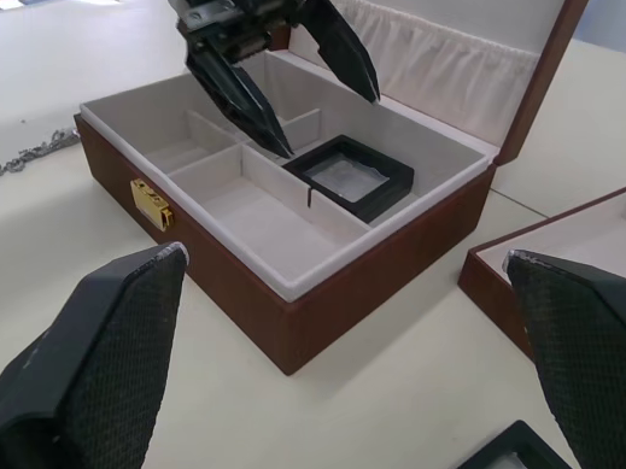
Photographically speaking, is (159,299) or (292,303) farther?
(292,303)

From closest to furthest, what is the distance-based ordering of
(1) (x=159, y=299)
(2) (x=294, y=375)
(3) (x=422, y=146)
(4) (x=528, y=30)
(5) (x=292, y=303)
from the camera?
(1) (x=159, y=299) < (5) (x=292, y=303) < (2) (x=294, y=375) < (4) (x=528, y=30) < (3) (x=422, y=146)

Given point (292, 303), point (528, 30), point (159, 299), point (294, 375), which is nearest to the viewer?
point (159, 299)

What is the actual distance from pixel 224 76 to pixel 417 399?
0.196 m

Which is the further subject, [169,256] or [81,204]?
[81,204]

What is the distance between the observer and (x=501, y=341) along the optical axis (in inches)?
9.86

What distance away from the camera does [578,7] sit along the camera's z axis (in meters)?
0.240

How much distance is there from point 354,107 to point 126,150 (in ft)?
0.539

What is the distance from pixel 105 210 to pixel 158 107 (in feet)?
0.280

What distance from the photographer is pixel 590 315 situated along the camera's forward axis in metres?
0.075

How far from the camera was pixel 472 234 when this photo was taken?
0.313m

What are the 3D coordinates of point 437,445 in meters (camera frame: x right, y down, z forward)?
(0.055, 0.093, 0.208)

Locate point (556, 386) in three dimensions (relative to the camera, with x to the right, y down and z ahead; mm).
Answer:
(44, 28, 85)

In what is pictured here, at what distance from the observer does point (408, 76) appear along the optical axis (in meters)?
0.332

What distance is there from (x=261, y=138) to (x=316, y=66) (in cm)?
14.8

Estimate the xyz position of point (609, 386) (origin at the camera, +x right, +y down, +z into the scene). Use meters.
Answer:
(0.045, 0.023, 0.071)

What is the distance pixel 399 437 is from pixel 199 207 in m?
0.142

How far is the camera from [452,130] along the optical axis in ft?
1.028

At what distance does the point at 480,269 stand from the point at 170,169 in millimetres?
226

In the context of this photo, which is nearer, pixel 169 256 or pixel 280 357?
pixel 169 256

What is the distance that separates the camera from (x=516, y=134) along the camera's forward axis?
10.91 inches

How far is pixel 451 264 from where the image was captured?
29.1 cm

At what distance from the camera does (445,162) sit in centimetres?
30.5
